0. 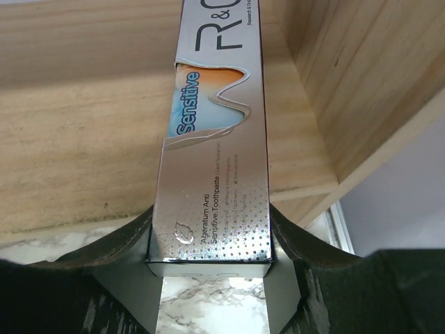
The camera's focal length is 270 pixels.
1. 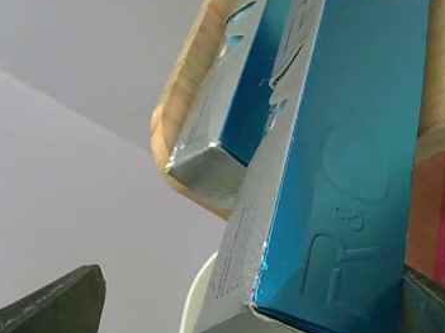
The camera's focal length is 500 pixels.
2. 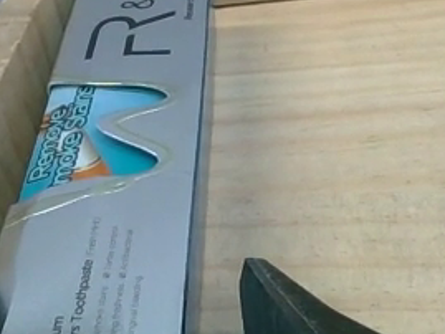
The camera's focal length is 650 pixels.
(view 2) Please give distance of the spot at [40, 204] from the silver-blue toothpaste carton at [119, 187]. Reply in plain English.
roughly 1.9 cm
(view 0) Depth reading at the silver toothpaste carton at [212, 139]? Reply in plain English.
Approximately 12.2 cm.
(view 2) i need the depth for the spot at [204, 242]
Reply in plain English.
Somewhere near 18.9 cm.
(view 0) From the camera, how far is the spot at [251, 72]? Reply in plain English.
It's about 13.8 cm away.
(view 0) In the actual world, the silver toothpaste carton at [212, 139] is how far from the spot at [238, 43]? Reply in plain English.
It's about 6.3 cm.
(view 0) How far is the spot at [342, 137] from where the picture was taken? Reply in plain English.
It's about 15.3 cm away.
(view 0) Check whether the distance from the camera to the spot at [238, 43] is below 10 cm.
no
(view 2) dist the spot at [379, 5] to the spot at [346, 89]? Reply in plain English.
Around 5.5 cm.
